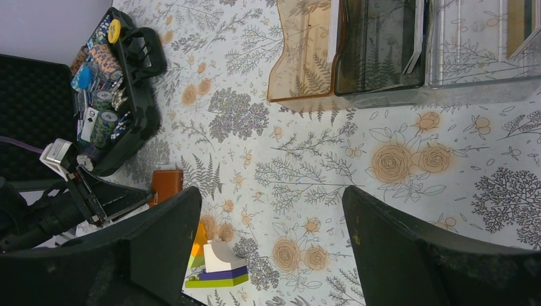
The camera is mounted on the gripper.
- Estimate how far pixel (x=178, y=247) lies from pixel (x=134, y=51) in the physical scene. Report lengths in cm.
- A straight line from pixel (x=134, y=51) to pixel (x=178, y=247) would be 57.4 cm long.
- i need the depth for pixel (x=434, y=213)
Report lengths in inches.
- In camera coordinates, pixel (x=434, y=213) has a depth of 10.6 in.
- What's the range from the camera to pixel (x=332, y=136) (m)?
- The range from the camera to pixel (x=332, y=136) is 0.337 m.
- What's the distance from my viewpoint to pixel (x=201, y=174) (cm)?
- The z-distance from the camera to pixel (x=201, y=174) is 45.8 cm.
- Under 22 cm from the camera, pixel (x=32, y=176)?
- No.
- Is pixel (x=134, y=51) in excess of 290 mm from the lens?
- Yes.
